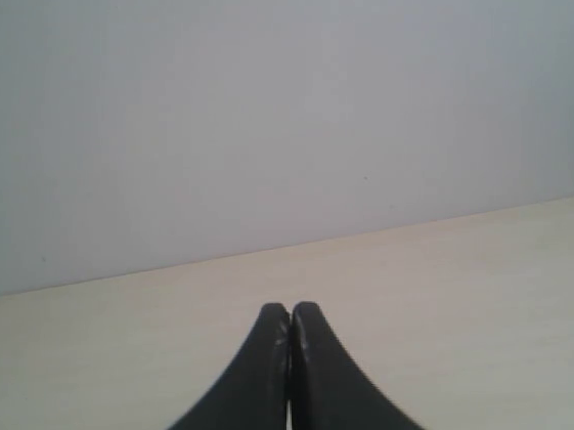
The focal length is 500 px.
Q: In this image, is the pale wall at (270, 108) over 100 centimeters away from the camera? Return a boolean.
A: False
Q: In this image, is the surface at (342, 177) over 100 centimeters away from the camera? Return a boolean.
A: False
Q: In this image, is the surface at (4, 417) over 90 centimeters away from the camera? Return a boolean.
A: False
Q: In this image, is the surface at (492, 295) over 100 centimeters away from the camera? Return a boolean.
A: False
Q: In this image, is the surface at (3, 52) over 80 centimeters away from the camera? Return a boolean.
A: False
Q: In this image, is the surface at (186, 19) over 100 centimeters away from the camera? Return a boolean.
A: False
